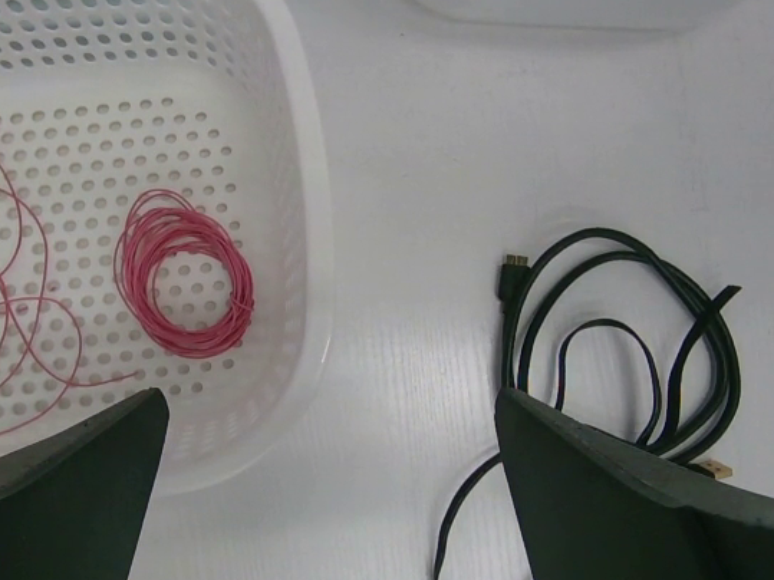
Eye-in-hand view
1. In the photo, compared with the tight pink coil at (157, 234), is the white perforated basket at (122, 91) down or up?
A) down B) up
B)
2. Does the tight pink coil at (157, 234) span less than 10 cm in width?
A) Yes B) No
A)
